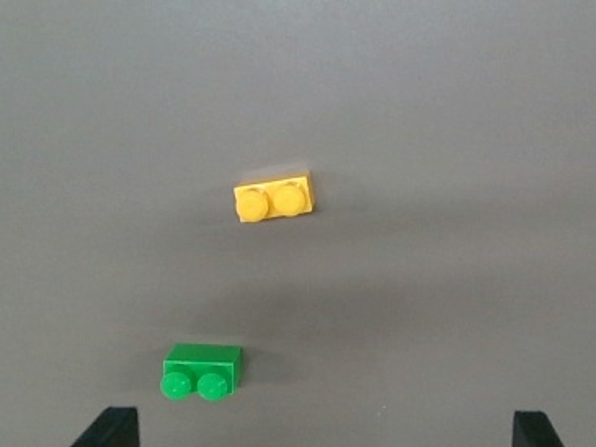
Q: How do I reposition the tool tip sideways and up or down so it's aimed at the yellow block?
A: 6.8cm left, then 1.7cm up
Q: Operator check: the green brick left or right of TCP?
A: Left
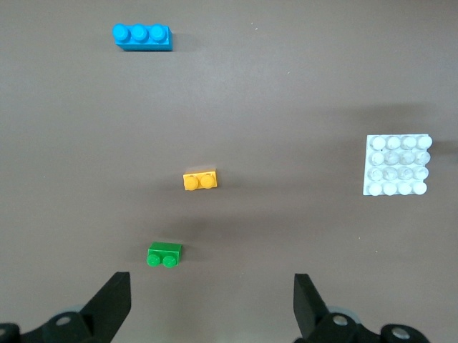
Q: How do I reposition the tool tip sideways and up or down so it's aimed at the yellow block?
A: 4.7cm left, then 1.8cm up
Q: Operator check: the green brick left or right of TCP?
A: Left
